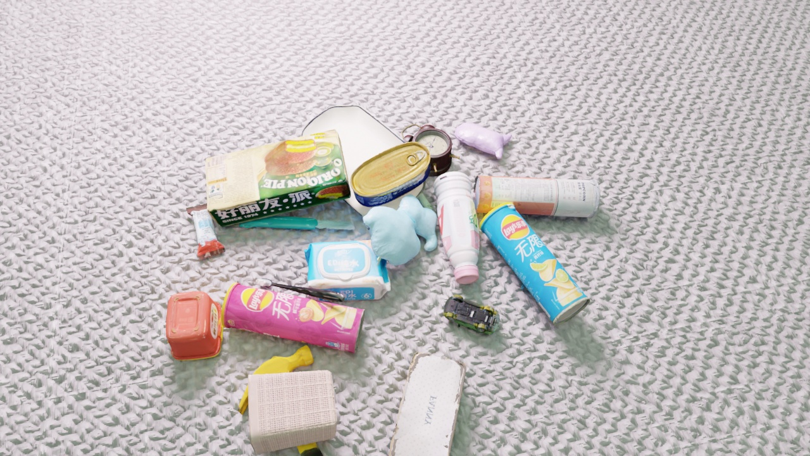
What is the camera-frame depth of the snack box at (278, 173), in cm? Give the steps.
Opposite edges: (206, 194), (343, 163)
Physical size across the view: about 24.5 cm
Size in pixels = sqrt((343 - 206)^2 + (194 - 163)^2) = 140 px
Focal length: about 580 px
Distance from the camera = focal length * physical size / size in pixels = 580 * 24.5 / 140 = 101.5 cm
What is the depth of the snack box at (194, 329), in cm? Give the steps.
Opposite edges: (194, 291), (194, 359)
Physical size across the view: about 10.3 cm
Size in pixels = 359 - 291 = 68 px
Distance from the camera = focal length * physical size / size in pixels = 580 * 10.3 / 68 = 87.9 cm
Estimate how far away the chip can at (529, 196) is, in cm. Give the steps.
Opposite edges: (475, 194), (599, 199)
Physical size across the view: about 22.4 cm
Size in pixels = sqrt((599 - 475)^2 + (199 - 194)^2) = 124 px
Distance from the camera = focal length * physical size / size in pixels = 580 * 22.4 / 124 = 104.8 cm
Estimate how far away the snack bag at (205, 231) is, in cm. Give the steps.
Opposite edges: (199, 205), (211, 256)
Physical size across the view: about 9.1 cm
Size in pixels = sqrt((211 - 199)^2 + (256 - 205)^2) = 52 px
Distance from the camera = focal length * physical size / size in pixels = 580 * 9.1 / 52 = 101.5 cm
